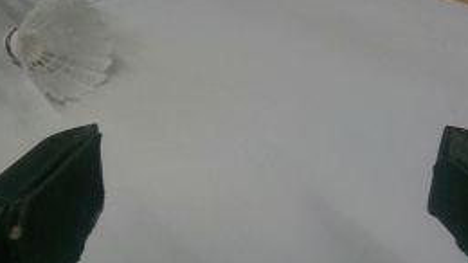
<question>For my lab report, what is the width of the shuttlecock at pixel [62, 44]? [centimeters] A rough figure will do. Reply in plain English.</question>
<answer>Edge to edge, the shuttlecock at pixel [62, 44] spans 6 cm.</answer>
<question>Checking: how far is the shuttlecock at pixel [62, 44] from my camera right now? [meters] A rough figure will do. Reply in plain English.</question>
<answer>The z-distance from the camera to the shuttlecock at pixel [62, 44] is 0.26 m.</answer>
